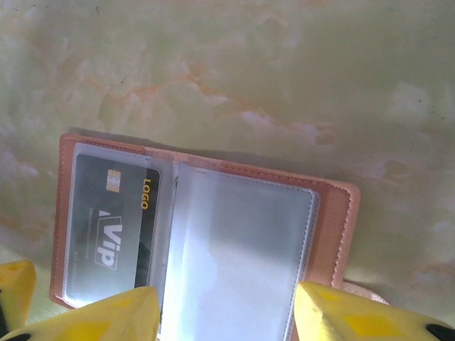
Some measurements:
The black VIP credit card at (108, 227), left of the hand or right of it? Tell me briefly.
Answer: Should be left.
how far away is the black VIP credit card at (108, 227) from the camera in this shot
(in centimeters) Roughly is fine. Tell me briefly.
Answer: Roughly 16 centimetres from the viewpoint.
